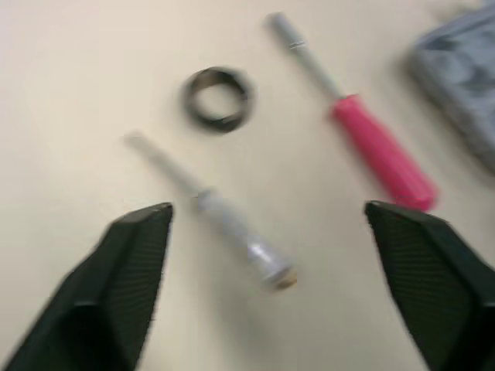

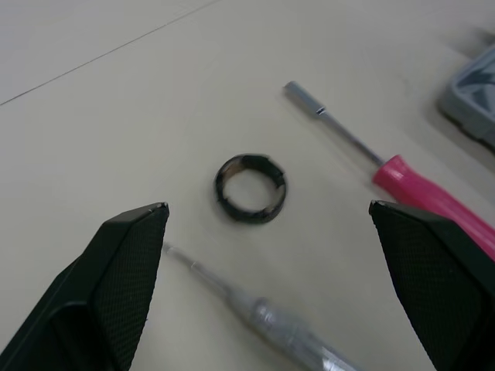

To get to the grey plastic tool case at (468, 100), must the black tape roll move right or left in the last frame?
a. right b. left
a

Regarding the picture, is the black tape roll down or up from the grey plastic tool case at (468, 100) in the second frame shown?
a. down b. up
a

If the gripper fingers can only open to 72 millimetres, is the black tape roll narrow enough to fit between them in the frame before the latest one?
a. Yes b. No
a

